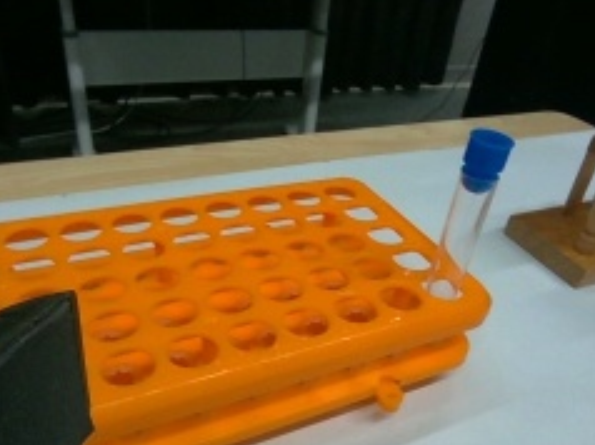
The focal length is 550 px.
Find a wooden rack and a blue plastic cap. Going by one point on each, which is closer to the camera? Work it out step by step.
Wooden rack: at (563, 233), depth ≈ 35.7 cm
Blue plastic cap: at (488, 148), depth ≈ 19.2 cm
Depths: 19.2 < 35.7
Answer: blue plastic cap
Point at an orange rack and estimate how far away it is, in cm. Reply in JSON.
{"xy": [266, 321], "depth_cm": 20.7}
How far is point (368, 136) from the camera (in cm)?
54.3
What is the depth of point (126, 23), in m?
1.758
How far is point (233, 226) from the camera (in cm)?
25.9
